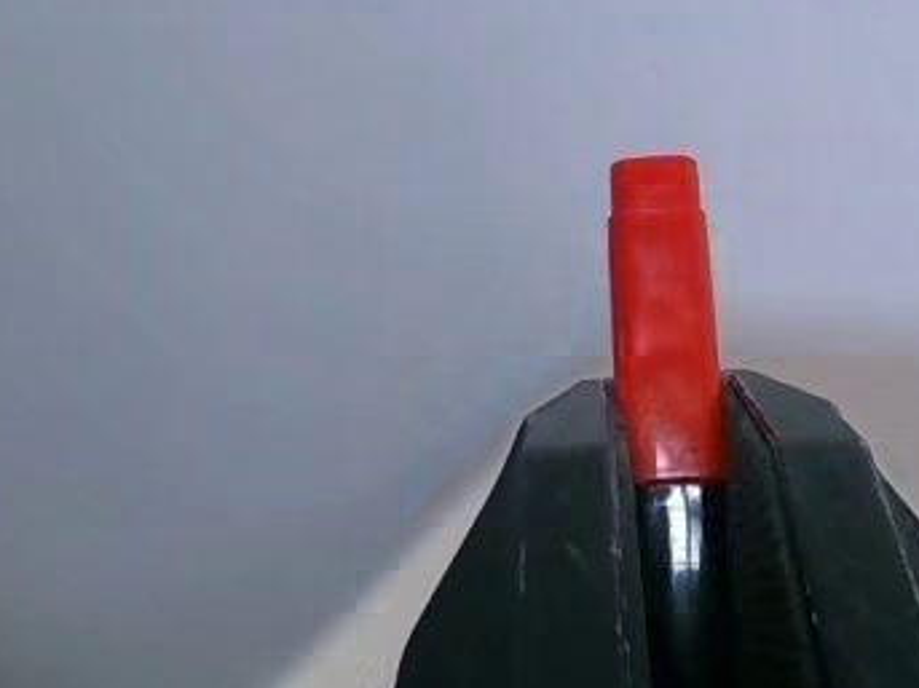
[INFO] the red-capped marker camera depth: 10.1 cm
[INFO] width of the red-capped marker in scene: 1.0 cm
